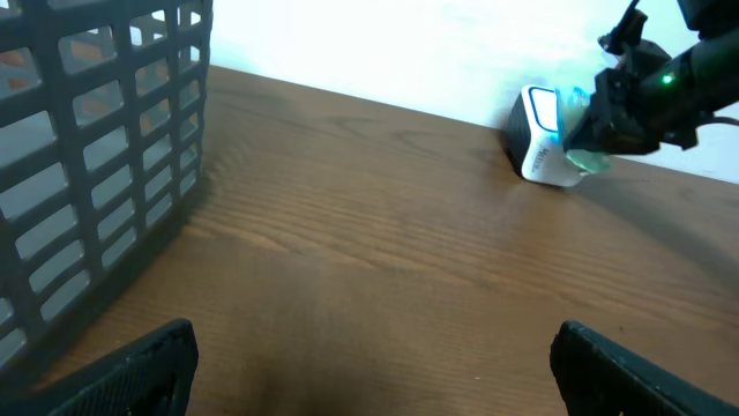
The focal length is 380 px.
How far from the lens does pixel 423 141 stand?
514 mm

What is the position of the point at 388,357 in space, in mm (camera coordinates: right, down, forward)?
(11, 101, 253)

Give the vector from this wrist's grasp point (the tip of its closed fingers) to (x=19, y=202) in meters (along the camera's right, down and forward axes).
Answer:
(-0.133, -0.036, 0.045)

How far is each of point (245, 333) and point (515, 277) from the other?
235 millimetres

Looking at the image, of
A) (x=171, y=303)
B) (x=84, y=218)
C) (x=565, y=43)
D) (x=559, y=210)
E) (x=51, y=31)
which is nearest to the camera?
(x=51, y=31)

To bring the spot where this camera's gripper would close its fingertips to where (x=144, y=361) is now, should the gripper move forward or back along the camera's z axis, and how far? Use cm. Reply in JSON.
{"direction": "back", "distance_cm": 1.7}

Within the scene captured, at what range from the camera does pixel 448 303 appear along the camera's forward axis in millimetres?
301

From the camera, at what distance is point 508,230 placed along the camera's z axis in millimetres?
394

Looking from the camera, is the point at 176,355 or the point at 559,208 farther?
the point at 559,208

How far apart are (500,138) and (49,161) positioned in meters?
0.546

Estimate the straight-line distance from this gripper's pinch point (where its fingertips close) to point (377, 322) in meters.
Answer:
0.184

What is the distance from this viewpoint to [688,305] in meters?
0.359

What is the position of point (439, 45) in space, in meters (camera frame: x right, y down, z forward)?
(0.096, -0.233, 0.534)

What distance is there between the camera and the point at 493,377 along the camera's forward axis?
10.16 inches

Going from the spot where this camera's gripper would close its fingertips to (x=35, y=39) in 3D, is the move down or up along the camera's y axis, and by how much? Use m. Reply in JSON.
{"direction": "up", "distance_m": 0.089}

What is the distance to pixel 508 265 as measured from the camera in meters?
0.352

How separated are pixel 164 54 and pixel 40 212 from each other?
3.80 inches

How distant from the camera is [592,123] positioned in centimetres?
35.6

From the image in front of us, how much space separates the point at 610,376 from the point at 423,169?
1.284 feet

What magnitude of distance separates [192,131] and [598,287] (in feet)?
1.226

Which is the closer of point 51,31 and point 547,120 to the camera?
point 51,31

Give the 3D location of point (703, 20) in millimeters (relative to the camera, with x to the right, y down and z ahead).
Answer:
(244, -139, 274)

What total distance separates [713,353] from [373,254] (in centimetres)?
30.2

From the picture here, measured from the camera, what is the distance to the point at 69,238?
6.73 inches

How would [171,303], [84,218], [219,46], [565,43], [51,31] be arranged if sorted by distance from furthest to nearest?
[219,46]
[565,43]
[171,303]
[84,218]
[51,31]

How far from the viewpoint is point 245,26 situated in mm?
537

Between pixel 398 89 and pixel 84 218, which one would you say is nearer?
pixel 84 218
